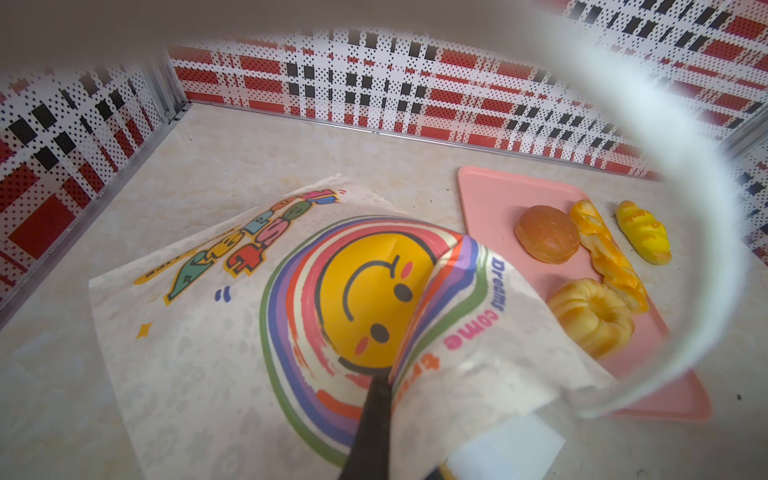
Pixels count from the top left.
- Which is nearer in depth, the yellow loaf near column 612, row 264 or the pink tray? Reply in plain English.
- Should be the yellow loaf.
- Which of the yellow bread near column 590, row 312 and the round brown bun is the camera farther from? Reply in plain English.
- The round brown bun is the more distant one.
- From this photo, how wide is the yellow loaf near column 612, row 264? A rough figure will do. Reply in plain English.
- Probably around 4 centimeters.
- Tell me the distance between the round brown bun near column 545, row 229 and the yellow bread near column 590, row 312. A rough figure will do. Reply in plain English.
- Just about 13 centimeters.
